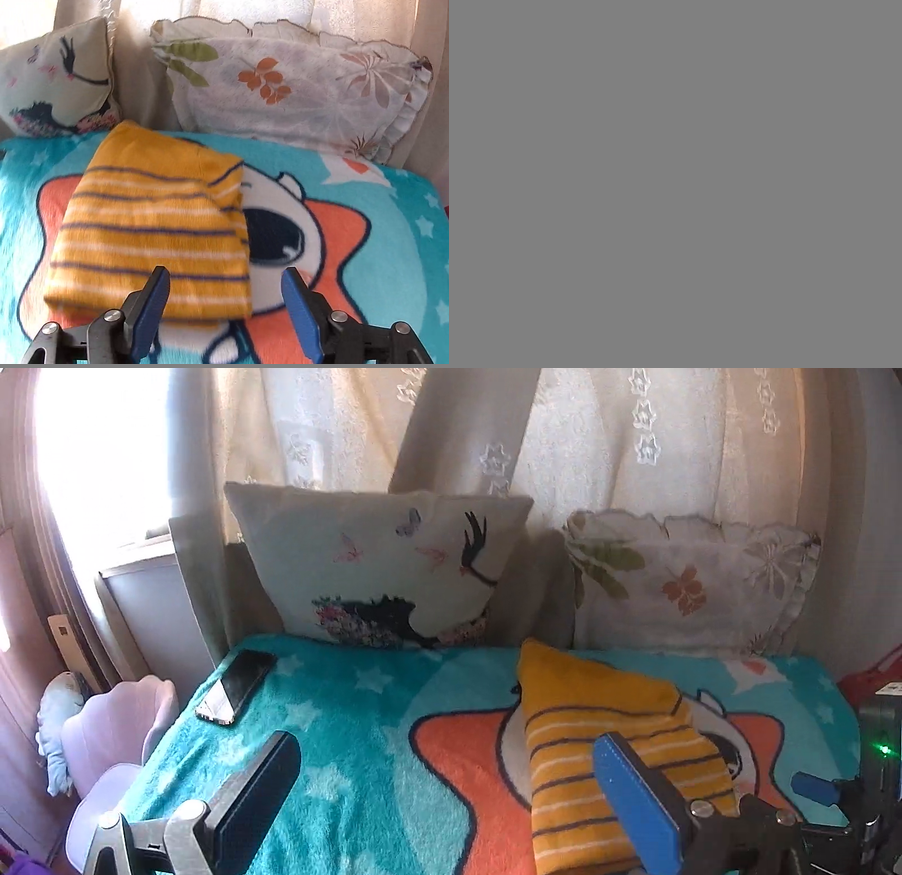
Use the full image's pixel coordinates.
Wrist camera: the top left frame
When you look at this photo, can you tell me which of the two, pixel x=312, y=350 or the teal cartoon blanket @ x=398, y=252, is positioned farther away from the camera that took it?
The teal cartoon blanket @ x=398, y=252.

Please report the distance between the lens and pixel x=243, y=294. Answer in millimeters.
184 mm.

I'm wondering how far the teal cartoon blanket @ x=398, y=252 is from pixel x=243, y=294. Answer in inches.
10.2 in.

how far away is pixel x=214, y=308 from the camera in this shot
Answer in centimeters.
17.7 cm.

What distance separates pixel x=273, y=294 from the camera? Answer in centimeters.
22.5 cm.

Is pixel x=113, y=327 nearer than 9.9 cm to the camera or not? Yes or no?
Yes.

